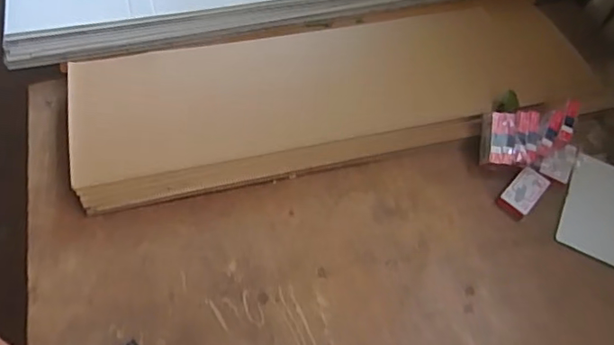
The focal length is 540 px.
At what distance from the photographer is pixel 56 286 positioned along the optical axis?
1.970 feet

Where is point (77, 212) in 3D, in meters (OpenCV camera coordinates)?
(-0.269, 0.045, 0.643)

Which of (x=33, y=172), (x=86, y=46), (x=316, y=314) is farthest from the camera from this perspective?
(x=86, y=46)

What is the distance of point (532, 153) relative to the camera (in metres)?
0.698

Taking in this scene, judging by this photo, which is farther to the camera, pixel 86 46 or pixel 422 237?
pixel 86 46

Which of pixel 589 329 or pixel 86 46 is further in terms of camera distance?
pixel 86 46

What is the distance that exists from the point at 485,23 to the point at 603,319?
18.15 inches

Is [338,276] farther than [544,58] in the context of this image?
No

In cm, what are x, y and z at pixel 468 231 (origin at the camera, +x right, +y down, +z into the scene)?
(19.7, 7.1, 66.8)

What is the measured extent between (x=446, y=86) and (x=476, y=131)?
0.248ft

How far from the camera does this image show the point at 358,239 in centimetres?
65.5

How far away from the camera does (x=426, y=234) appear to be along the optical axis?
66.2 centimetres

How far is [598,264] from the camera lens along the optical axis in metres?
0.662

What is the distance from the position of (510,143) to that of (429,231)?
159 millimetres

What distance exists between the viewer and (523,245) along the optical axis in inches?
26.32

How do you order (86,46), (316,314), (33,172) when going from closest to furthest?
(316,314), (33,172), (86,46)

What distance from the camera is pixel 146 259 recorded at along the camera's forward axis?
62.2 centimetres

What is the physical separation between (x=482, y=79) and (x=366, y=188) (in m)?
0.249

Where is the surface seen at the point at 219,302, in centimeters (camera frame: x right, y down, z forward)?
(-9.5, 13.9, 60.3)

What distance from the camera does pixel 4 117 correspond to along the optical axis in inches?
63.93

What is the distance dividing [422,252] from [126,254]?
34.2 centimetres

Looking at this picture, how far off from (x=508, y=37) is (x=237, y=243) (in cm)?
53.1

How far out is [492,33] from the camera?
0.832 meters
